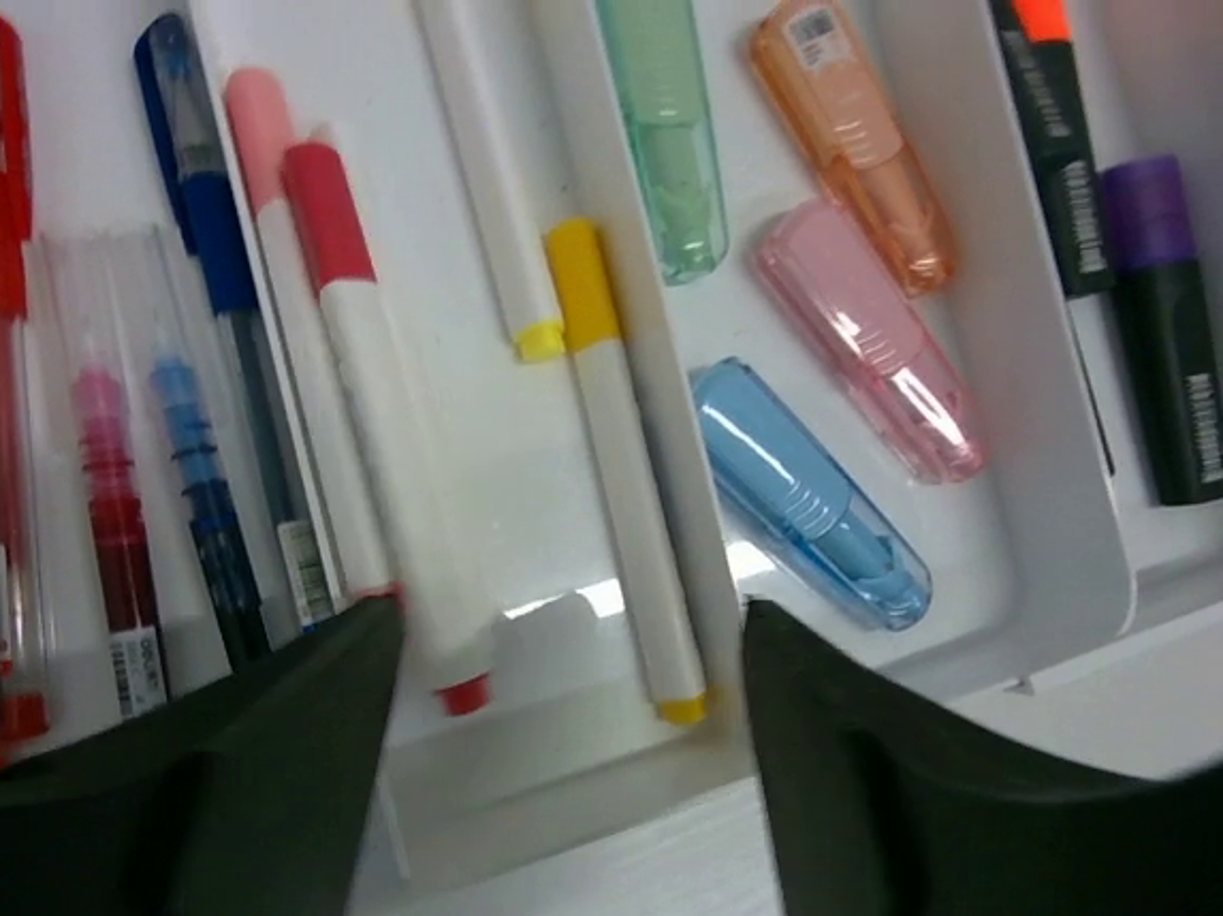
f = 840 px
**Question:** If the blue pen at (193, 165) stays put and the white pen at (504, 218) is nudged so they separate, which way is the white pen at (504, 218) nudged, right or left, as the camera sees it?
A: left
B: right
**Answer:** B

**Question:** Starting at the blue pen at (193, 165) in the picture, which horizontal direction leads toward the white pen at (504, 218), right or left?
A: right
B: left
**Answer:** A

